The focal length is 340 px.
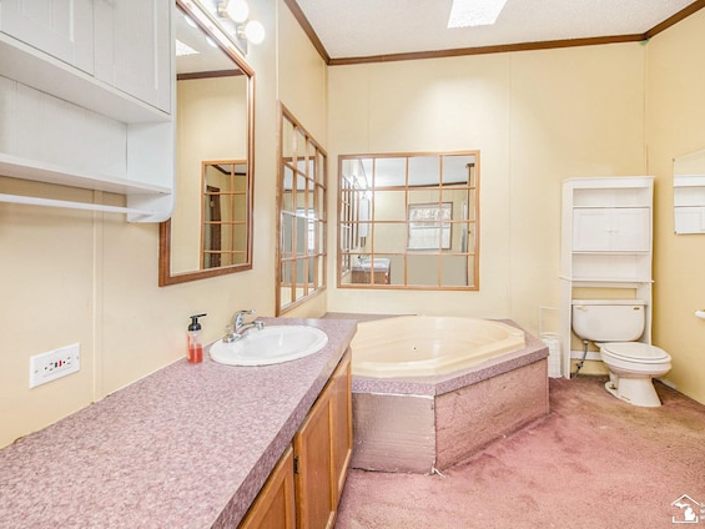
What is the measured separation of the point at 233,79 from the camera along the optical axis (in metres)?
1.63

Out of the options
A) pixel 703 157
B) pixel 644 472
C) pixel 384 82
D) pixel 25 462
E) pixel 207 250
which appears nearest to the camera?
pixel 25 462

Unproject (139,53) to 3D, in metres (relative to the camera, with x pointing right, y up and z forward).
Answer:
(-0.57, 0.56, 0.90)

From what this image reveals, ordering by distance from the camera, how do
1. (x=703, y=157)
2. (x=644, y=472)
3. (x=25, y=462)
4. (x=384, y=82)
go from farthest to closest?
(x=384, y=82) → (x=703, y=157) → (x=644, y=472) → (x=25, y=462)

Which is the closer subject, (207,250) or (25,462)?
(25,462)

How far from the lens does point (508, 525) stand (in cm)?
149

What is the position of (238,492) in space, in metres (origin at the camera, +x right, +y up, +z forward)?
(-0.19, -0.39, 0.58)

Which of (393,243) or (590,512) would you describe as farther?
(393,243)

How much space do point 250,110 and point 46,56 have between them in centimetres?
119

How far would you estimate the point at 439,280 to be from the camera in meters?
3.30

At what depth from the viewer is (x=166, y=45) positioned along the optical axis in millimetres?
1000

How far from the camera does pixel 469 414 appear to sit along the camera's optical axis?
6.42ft

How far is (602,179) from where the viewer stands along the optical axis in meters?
2.95

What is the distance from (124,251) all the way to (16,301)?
12.1 inches

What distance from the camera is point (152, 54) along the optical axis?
94cm

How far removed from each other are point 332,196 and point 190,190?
2190mm

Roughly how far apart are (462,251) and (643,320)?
1.57m

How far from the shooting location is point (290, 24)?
2.43 m

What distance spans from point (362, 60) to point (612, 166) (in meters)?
2.49

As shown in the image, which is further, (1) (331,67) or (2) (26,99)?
(1) (331,67)

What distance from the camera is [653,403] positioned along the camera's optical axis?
2.53 meters

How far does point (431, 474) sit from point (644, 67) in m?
3.75

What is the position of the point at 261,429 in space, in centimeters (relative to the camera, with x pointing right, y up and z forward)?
(-20, -37, 76)
